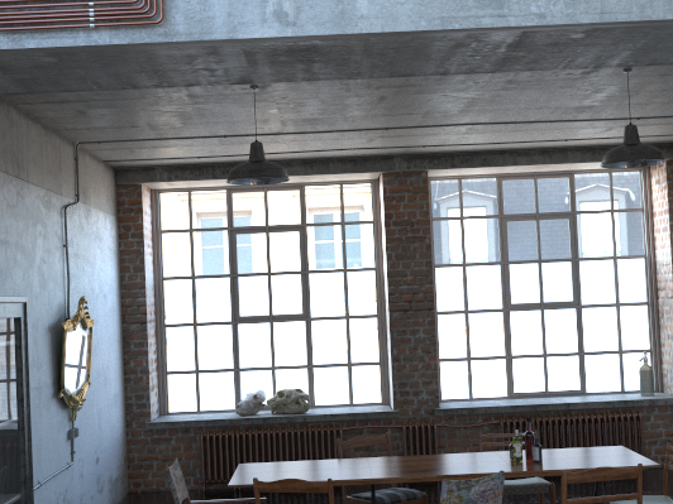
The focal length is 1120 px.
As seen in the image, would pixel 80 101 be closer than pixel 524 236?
Yes

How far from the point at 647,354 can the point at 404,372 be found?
3.04 metres

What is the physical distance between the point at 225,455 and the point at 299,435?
2.95 feet

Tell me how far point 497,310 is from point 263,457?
11.6ft

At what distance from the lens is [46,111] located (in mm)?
9505

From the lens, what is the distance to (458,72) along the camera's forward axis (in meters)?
6.27

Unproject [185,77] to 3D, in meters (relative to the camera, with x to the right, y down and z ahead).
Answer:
(-0.82, -0.94, 6.06)

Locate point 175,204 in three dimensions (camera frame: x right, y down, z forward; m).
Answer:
(-2.06, -0.62, 14.34)

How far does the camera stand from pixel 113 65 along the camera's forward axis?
566 centimetres

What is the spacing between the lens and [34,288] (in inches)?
374

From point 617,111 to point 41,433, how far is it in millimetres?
6185

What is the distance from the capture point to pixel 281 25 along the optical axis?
5.23 metres

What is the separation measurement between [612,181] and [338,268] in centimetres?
369

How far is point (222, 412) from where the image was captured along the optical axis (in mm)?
14158

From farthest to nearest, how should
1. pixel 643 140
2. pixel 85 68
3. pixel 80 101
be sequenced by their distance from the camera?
pixel 643 140 > pixel 80 101 > pixel 85 68

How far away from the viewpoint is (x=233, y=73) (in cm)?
602

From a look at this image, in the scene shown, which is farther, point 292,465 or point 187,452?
point 187,452

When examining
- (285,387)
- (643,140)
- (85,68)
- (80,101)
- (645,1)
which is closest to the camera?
(645,1)

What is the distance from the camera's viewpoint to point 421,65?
19.8 feet

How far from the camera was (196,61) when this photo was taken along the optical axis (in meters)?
5.67

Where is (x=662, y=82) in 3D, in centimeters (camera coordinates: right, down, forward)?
(276, -143, 951)

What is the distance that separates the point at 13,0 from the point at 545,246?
10.1 meters
